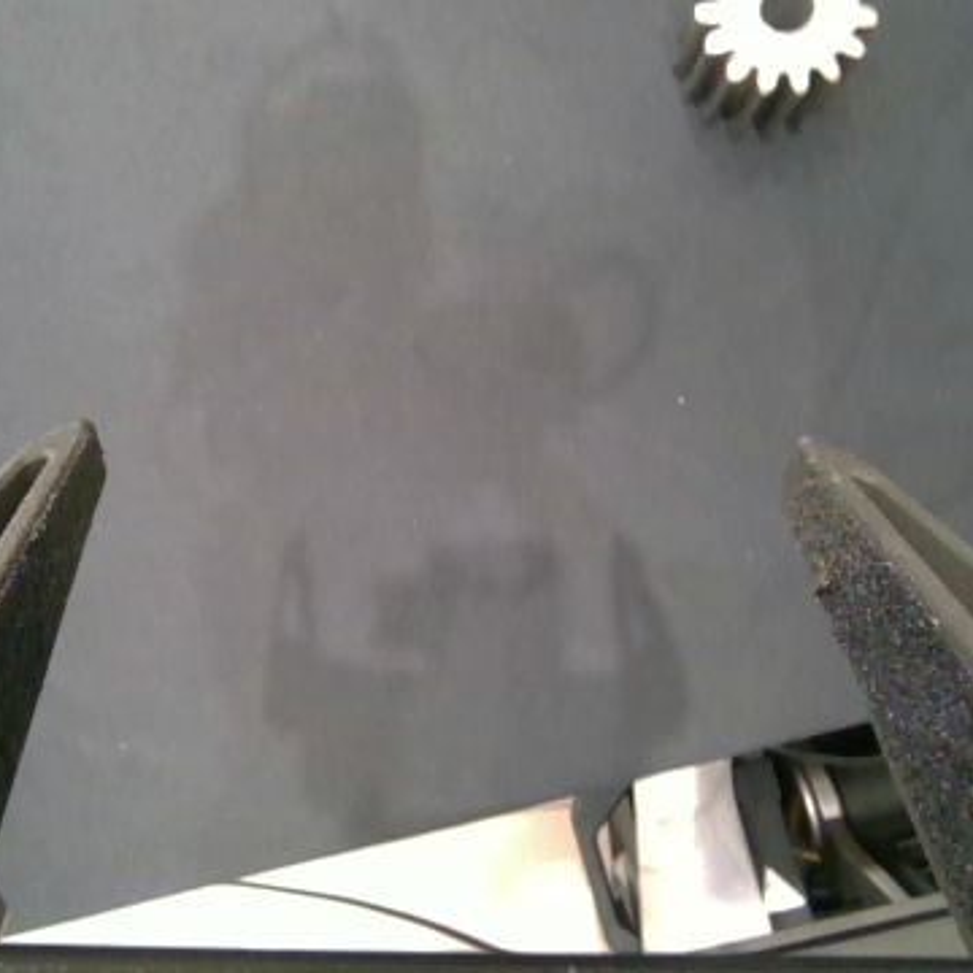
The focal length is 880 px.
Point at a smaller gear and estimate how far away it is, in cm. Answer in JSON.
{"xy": [758, 41], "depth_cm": 25.8}
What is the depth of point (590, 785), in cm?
28.4
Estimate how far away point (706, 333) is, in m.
0.285
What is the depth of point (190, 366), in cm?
30.2
